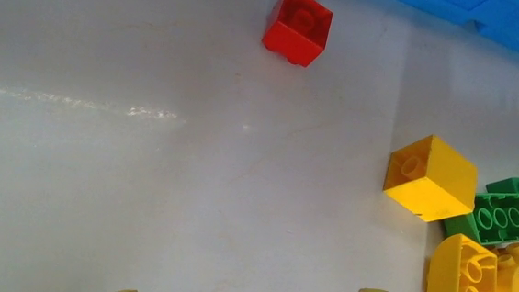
Q: If the arm is centered on the red square lego at pixel (298,25) and needs to be centered on the yellow lego at pixel (431,179), does it move right or left in the camera view?
A: right
B: left
A: A
Q: Using only one horizontal arrow key, which one, right or left, walks a crosshair from the red square lego at pixel (298,25) onto the green brick at pixel (501,219)?
A: right
B: left
A: A
Q: Suppose the image is mirrored top-to-bottom; is the green brick at pixel (501,219) then positioned higher in it than the red square lego at pixel (298,25)?
A: yes
B: no
A: A
Q: If the green brick at pixel (501,219) must leave the photo by the nearest side, which way does it travel, right or left?
A: right
B: left
A: A
